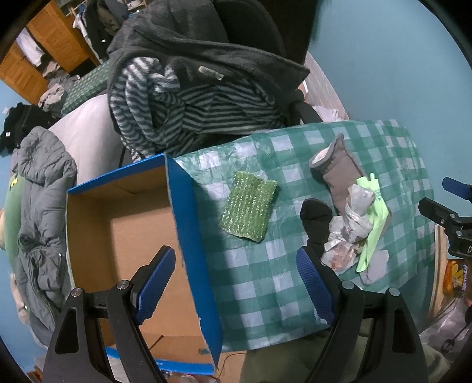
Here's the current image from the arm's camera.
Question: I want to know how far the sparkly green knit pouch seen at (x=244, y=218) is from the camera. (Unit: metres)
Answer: Roughly 0.286 m.

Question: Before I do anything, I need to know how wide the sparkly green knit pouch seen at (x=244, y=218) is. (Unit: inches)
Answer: 2.8 in

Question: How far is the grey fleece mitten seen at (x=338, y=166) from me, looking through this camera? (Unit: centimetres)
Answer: Estimated at 25.2 cm.

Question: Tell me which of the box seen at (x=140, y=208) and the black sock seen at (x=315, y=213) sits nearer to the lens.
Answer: The black sock is closer to the camera.

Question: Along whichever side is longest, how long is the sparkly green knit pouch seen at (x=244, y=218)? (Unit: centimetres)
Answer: It measures roughly 10.4 cm.

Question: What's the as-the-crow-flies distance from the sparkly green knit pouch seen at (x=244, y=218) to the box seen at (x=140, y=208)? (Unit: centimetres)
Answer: About 20.2 cm, straight-line.

